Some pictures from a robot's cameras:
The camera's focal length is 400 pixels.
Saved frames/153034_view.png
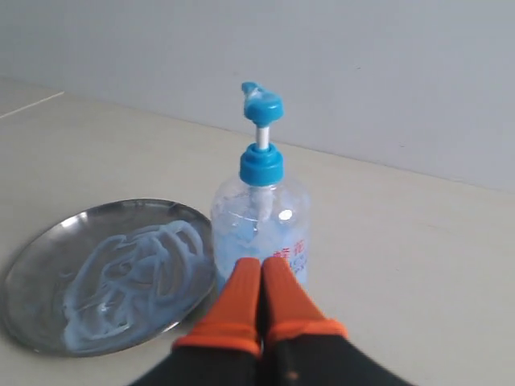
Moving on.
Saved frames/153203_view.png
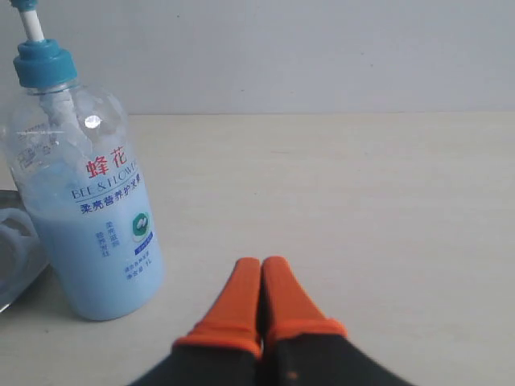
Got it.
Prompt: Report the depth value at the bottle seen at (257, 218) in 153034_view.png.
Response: 12.5 inches.

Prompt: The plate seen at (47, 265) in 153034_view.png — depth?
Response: 20.5 inches.

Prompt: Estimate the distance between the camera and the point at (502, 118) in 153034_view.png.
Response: 23.3 inches.

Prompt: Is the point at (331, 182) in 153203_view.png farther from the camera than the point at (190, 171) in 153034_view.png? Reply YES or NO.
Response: NO.

